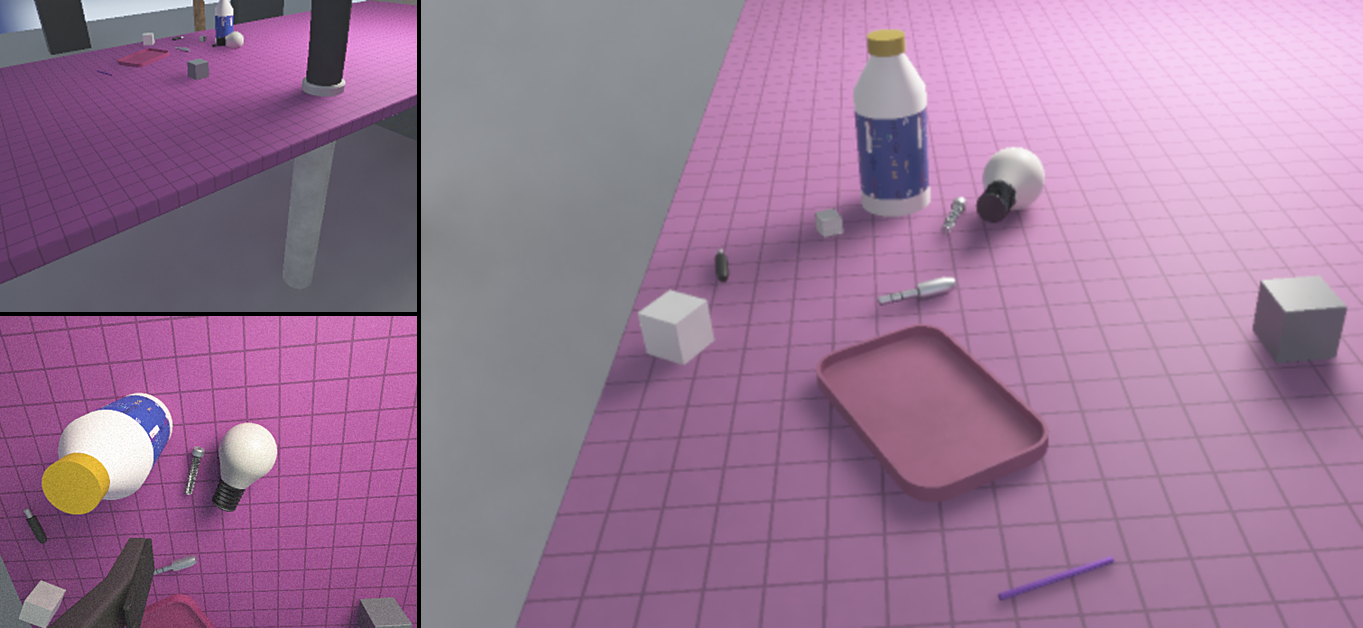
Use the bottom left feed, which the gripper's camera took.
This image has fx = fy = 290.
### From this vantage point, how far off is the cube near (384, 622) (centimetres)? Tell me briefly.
Depth: 31.7 centimeters.

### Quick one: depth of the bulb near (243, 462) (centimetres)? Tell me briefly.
23.7 centimeters from the camera.

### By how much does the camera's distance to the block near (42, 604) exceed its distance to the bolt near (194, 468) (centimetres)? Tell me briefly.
About 5.1 centimeters further away.

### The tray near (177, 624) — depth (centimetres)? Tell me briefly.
The tray near (177, 624) sits about 37.5 centimeters away.

